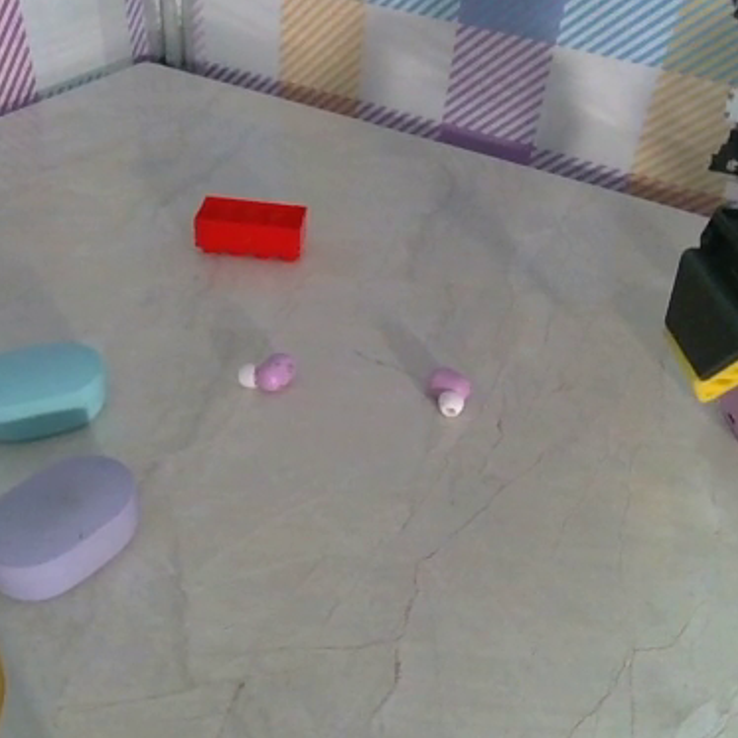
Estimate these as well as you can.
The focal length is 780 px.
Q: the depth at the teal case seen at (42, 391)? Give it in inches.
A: about 13.0in
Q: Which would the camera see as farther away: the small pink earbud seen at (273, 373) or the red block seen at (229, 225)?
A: the red block
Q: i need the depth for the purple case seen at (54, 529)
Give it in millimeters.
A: about 271mm
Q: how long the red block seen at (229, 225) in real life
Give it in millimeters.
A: about 64mm
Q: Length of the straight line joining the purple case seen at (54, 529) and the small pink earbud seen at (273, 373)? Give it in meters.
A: about 0.130m
